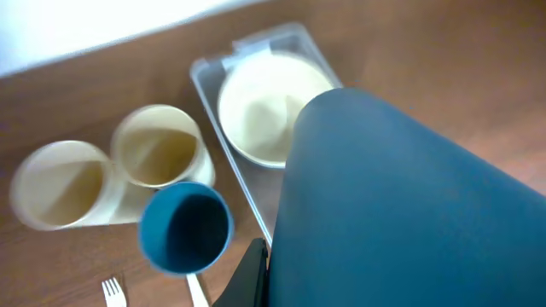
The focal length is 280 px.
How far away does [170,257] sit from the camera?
11.71 inches

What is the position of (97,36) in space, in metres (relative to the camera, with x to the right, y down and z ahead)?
(-0.321, -0.215, 0.499)

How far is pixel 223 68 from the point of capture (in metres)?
0.413

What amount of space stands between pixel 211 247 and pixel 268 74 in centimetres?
27.5

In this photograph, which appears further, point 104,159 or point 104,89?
point 104,89

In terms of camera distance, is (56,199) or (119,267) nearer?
(56,199)

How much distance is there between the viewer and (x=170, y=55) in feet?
1.697

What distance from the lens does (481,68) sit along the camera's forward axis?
53.1 cm

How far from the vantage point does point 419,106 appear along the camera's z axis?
0.504m

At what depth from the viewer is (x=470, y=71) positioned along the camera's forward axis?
528 millimetres

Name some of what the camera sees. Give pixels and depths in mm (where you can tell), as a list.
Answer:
- blue cup (401, 205)
- cream bowl (265, 107): 463 mm
- clear container (243, 192)

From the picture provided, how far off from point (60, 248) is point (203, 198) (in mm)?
262

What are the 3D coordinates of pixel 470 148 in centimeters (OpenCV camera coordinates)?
(34.7, -0.9, 48.4)

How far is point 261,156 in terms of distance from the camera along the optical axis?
0.398 meters

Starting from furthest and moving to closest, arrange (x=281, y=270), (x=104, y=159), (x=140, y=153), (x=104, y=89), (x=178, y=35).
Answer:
1. (x=178, y=35)
2. (x=104, y=89)
3. (x=140, y=153)
4. (x=104, y=159)
5. (x=281, y=270)

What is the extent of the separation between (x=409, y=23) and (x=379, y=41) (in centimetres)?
8.1

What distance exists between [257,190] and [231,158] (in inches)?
2.64

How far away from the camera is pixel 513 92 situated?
0.518 meters
